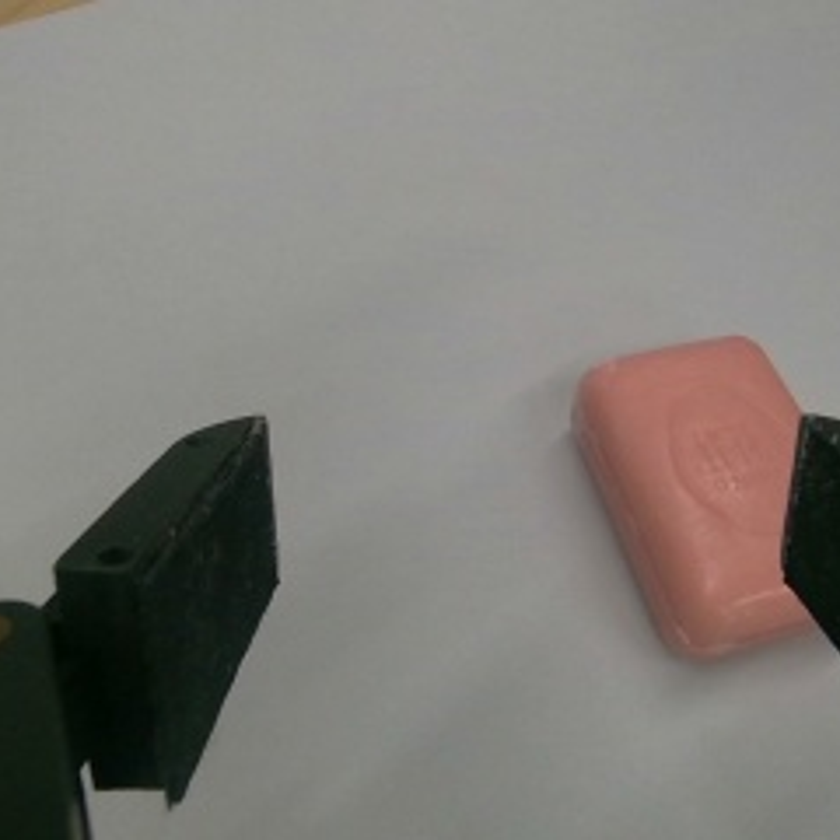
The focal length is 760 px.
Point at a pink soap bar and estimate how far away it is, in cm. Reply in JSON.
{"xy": [684, 411], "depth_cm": 19.0}
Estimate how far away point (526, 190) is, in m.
0.276
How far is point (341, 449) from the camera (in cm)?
21.2
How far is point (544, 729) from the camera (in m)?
0.173
